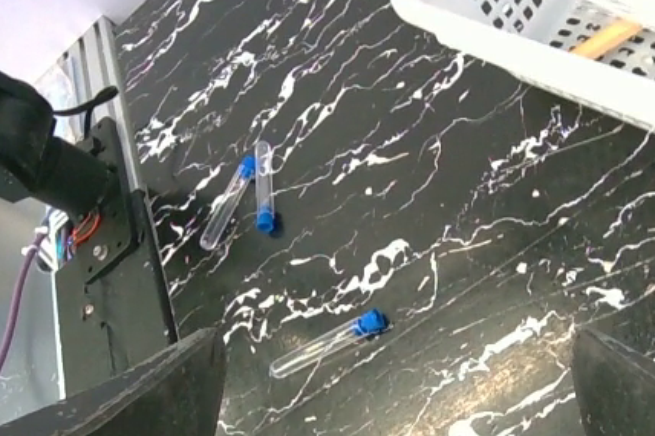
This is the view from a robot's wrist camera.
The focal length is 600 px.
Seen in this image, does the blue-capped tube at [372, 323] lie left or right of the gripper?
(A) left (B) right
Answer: A
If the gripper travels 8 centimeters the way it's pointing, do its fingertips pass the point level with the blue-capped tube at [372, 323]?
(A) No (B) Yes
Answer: A
